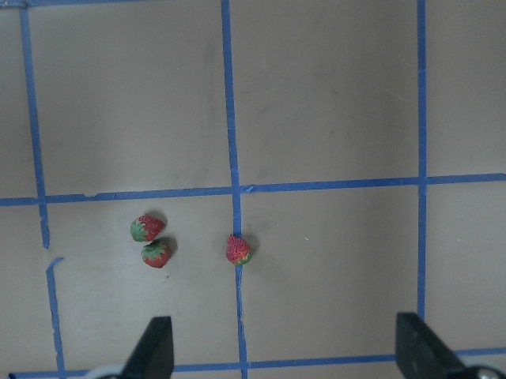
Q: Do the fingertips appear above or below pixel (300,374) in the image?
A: above
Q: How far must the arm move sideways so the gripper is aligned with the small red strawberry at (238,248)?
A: left 0.034 m
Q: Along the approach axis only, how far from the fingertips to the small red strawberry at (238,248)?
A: 0.284 m
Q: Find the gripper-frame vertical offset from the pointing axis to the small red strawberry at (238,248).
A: down 0.042 m
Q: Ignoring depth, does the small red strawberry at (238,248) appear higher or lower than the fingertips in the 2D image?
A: higher
